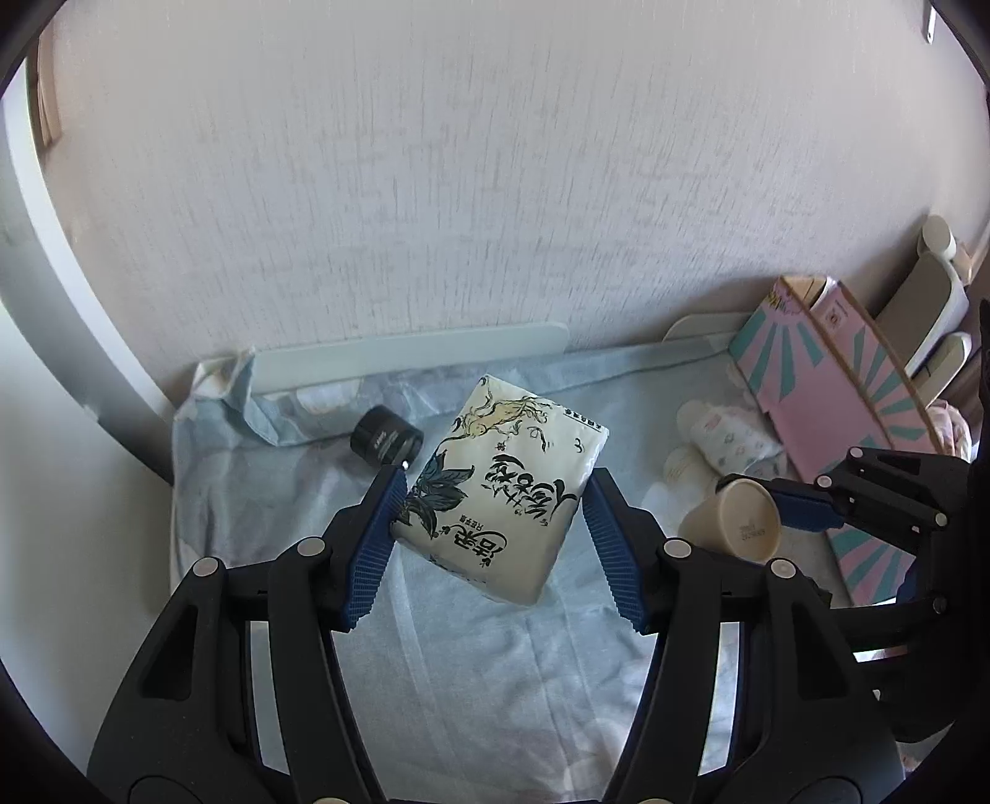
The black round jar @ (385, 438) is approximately 46 millimeters in width.
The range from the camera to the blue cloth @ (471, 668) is 195 millimeters.
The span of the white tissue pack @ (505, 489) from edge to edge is 45 millimeters.
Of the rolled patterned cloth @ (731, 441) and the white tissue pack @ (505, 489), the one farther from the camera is the rolled patterned cloth.
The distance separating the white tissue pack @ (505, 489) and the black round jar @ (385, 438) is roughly 155 millimeters.
